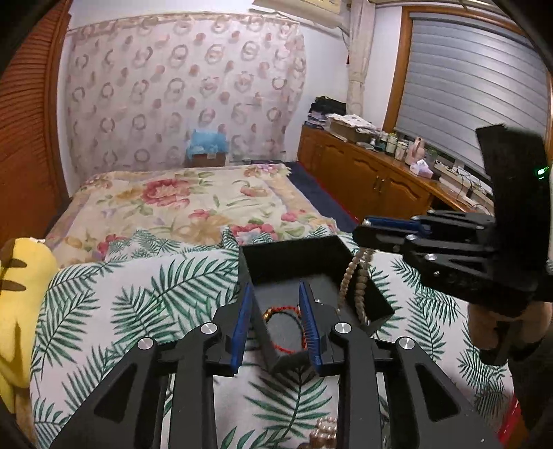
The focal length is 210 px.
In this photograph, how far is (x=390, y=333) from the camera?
0.696 ft

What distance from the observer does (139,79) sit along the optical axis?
1.199 meters

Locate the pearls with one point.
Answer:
[352,283]

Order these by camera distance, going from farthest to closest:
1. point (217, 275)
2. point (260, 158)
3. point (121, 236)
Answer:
1. point (260, 158)
2. point (121, 236)
3. point (217, 275)

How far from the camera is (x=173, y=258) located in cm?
25.9

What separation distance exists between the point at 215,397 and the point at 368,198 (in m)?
1.566

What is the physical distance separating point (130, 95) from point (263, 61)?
1.224 m

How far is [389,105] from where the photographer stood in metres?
1.513

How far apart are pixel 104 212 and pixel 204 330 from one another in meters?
0.988

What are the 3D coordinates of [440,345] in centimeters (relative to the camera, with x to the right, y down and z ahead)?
(23.0, 16.4, 19.3)

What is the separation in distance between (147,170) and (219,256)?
1.879m

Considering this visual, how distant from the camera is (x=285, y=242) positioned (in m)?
0.240

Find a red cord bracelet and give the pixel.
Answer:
[281,311]

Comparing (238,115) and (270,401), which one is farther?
(238,115)

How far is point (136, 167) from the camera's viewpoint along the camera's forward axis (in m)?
1.610

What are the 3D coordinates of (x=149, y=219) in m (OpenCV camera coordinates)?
(-0.519, -0.027, 0.766)

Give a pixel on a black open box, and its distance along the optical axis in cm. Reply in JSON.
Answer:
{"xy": [294, 257], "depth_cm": 25.4}

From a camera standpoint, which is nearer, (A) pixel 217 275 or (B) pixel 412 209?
(A) pixel 217 275

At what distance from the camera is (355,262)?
0.171 meters

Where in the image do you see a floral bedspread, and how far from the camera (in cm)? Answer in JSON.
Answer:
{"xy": [179, 204], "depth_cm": 89.7}

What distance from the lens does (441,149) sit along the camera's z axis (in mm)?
1242
